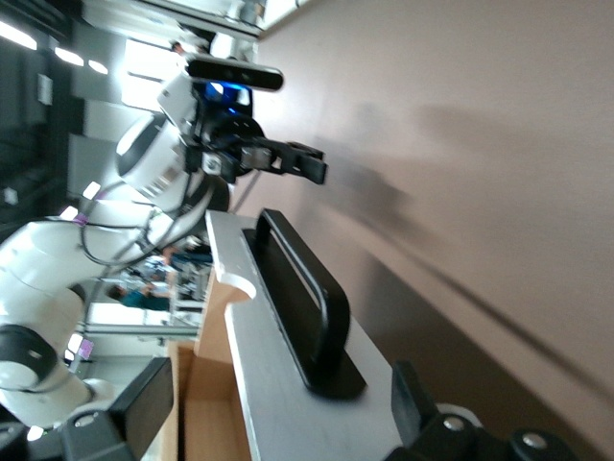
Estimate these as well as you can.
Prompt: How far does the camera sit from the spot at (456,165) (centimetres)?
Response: 30.8 centimetres

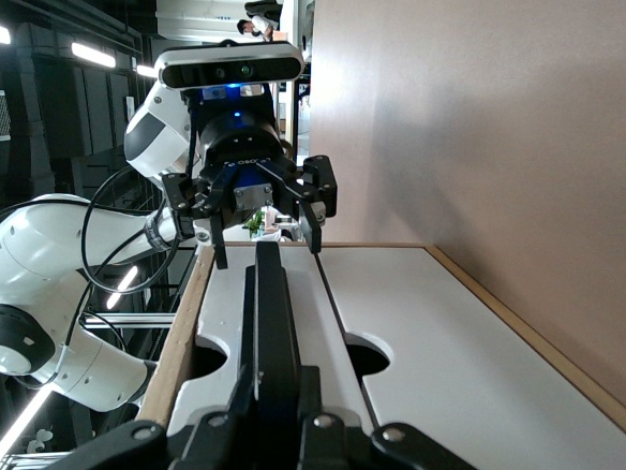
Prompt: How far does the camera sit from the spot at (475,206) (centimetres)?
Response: 30.3 centimetres

